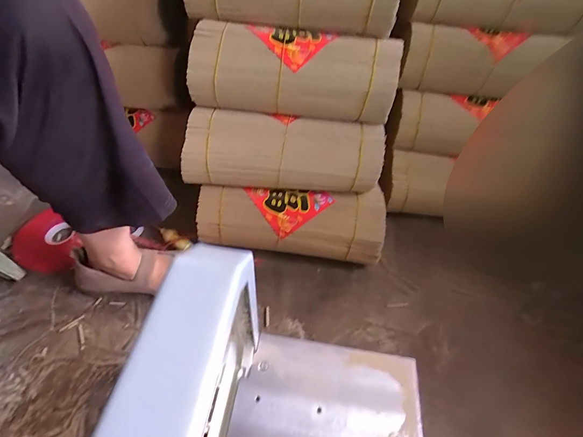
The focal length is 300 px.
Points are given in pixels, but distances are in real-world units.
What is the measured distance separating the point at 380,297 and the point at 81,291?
51.1 cm

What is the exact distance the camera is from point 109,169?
1.002 feet

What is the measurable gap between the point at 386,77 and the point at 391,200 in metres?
0.23

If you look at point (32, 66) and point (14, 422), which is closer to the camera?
point (32, 66)

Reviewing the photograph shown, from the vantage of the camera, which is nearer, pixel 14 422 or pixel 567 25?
pixel 14 422

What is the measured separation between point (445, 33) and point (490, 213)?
0.36 metres

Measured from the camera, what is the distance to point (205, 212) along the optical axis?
517 millimetres

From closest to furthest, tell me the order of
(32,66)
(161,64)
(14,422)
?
(32,66)
(14,422)
(161,64)

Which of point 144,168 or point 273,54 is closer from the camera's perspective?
point 144,168

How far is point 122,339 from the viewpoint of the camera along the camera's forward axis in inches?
18.53

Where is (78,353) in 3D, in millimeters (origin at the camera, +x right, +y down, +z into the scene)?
(-321, 203, 456)

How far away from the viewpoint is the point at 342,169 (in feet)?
1.57

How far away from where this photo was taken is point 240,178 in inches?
19.70

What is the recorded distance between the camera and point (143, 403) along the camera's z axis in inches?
4.41

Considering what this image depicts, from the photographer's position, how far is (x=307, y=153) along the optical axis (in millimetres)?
471

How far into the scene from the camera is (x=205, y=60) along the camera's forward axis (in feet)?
1.52

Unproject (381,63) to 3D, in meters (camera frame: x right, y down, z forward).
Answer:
(0.137, -0.236, 0.463)

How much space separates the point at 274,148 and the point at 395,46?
243mm

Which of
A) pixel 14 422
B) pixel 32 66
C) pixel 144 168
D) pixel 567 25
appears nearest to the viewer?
pixel 32 66

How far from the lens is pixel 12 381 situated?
43.1 cm

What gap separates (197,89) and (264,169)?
0.533 feet

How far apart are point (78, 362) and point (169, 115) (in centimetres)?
48.6

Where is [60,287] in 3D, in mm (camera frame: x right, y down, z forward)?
(-399, 118, 524)
